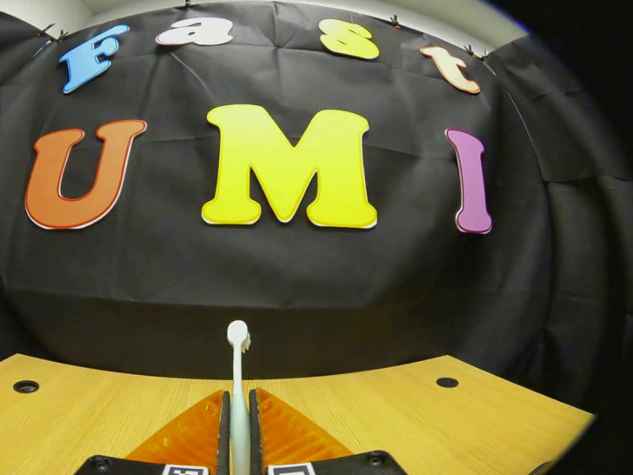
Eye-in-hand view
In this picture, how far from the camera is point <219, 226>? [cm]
It's about 46.7 cm away.

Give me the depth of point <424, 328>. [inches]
Somewhere near 23.0 in.

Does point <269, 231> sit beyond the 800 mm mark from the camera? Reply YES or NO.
NO

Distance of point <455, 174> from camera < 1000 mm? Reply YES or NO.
YES

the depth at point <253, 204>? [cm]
Maybe 49.3 cm.

